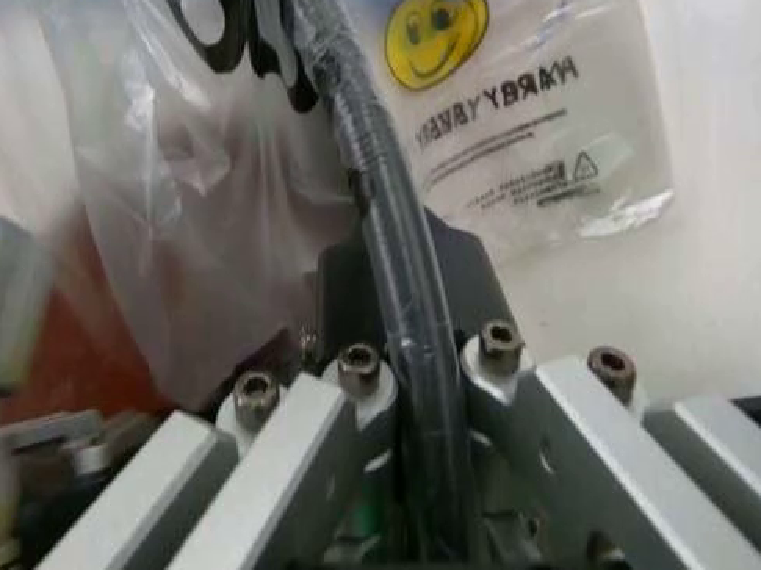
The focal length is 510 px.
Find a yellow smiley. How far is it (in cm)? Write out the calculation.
Position in the image: (436, 30)
Edges: (402, 0), (464, 62)
Apparent span = sqrt((464 - 402)^2 + (62 - 0)^2) = 88 px
Real span ≈ 7.0 cm
Depth = focal length * real span / apparent span = 510 * 7.0 / 88 = 40.6 cm
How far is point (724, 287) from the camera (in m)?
0.403
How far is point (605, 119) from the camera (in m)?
0.395
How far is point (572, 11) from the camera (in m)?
0.383
